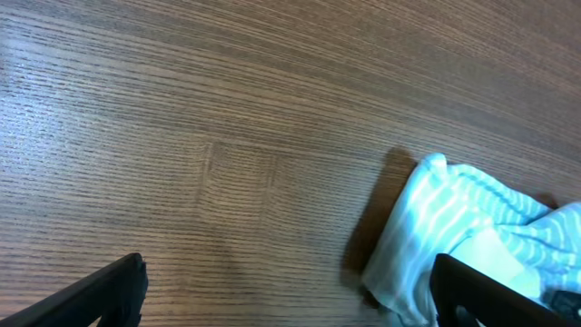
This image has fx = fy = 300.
Straight-line range from the fingertips to the striped cloth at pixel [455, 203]: 132 millimetres.
